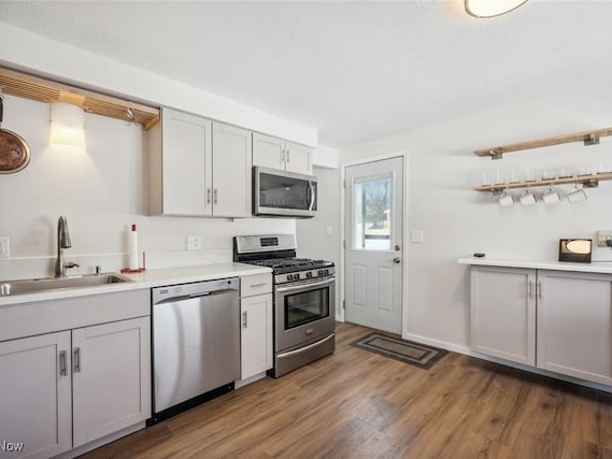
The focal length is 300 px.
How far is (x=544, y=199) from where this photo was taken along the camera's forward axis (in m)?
2.47

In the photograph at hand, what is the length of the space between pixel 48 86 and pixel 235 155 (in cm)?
127

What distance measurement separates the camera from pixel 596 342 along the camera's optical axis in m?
2.15

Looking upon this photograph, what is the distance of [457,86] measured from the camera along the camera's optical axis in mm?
2399

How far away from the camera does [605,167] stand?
7.28 feet

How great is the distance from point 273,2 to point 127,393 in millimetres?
2314

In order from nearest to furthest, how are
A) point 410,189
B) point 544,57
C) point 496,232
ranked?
point 544,57 < point 496,232 < point 410,189

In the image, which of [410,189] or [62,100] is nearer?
[62,100]

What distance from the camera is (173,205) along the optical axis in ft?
7.64

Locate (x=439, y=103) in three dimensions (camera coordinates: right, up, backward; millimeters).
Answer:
(1198, 1128, -2723)

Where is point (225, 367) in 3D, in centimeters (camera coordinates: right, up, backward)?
(-59, -102, -225)

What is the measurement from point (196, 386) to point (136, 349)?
20.4 inches

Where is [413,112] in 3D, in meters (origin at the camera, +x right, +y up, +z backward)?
(1.03, 1.12, -2.91)

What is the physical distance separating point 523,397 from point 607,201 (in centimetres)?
161

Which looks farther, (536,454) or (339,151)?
(339,151)

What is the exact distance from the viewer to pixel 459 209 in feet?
10.00

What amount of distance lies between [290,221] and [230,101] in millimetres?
1423

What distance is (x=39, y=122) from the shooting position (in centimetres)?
205

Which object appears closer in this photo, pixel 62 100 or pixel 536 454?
pixel 536 454

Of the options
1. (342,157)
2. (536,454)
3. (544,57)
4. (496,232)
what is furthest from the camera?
(342,157)

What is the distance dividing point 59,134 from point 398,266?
327 centimetres

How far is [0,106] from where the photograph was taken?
1.87 m

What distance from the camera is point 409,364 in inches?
110
